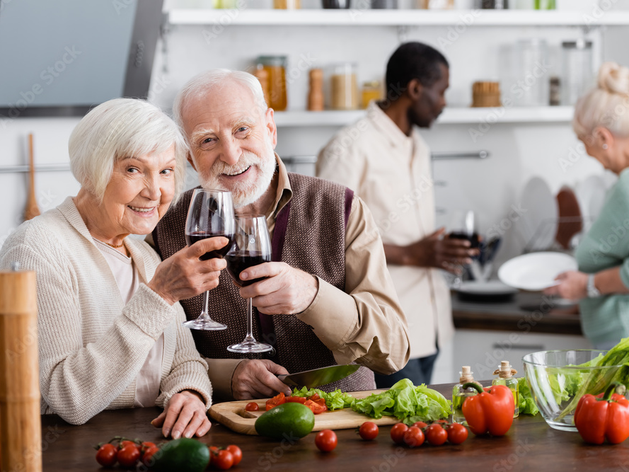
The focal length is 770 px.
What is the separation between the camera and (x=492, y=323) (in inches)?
128

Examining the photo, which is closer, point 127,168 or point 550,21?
point 127,168

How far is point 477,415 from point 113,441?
0.61m

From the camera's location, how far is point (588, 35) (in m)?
3.88

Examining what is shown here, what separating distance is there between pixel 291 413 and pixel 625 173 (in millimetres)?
1855

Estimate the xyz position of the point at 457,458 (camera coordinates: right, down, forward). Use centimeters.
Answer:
(22, 35, 120)

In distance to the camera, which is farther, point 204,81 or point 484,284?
point 484,284

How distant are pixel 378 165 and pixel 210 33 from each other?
104 cm

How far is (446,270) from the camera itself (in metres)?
2.85

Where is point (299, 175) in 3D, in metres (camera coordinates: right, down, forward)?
(-0.04, -0.15, 1.91)

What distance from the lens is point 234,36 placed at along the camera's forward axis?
338cm

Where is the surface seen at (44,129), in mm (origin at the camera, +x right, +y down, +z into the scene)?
(-1105, -437, 3146)

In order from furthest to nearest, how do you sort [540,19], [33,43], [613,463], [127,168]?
[540,19] → [33,43] → [127,168] → [613,463]

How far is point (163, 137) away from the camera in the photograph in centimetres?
155

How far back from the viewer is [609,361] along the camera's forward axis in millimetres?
1372

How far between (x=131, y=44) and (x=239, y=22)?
0.44 meters

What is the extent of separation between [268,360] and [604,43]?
2.99 m

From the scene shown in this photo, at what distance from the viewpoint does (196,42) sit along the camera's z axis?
132 inches

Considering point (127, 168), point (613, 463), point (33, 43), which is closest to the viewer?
point (613, 463)

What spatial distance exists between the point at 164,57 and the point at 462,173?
1527 mm

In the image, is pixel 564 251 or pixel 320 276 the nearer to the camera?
pixel 320 276

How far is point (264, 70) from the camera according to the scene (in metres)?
3.28

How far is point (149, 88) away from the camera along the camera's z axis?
3263mm
